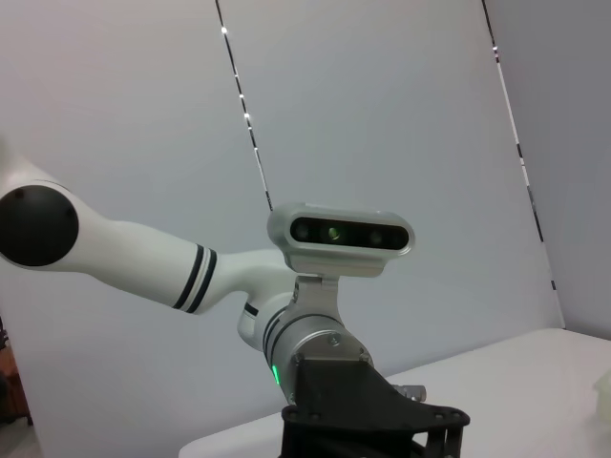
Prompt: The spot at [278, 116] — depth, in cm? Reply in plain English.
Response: I'd say 85.9 cm.

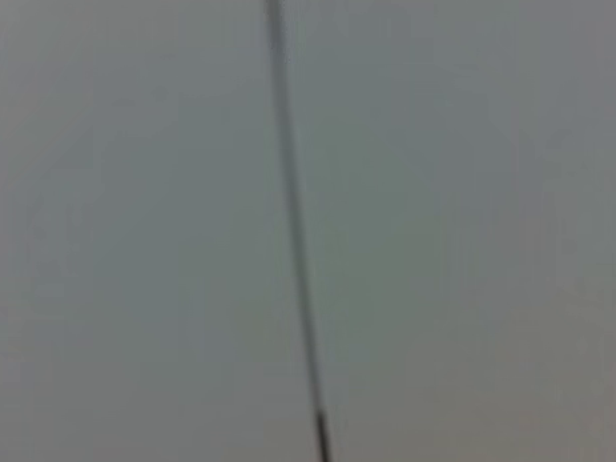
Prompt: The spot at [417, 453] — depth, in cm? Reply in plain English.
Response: I'd say 33.8 cm.

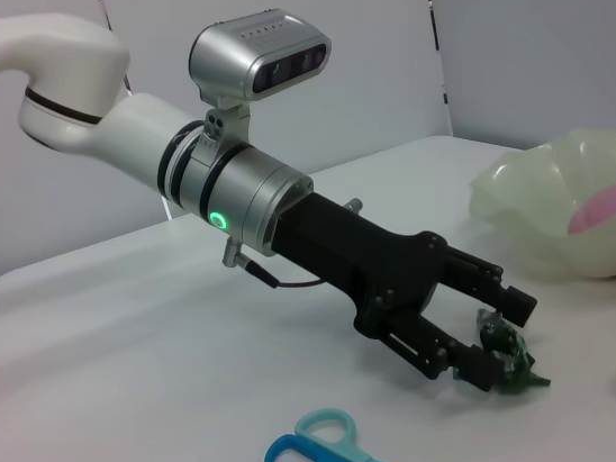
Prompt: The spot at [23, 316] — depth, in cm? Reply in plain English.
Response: I'd say 64.0 cm.

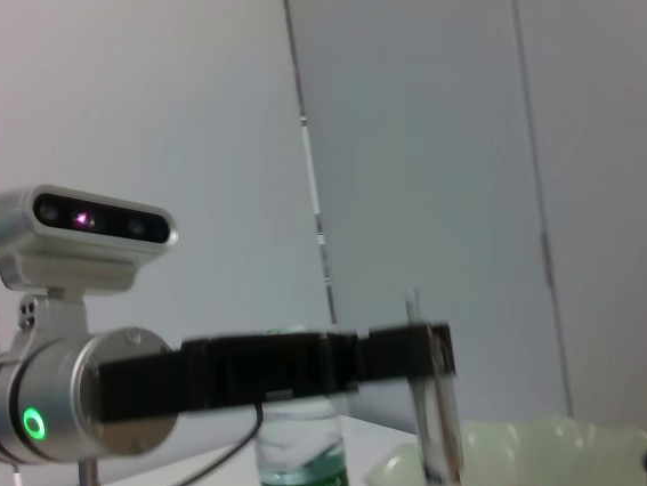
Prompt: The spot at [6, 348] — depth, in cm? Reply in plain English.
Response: I'd say 75.7 cm.

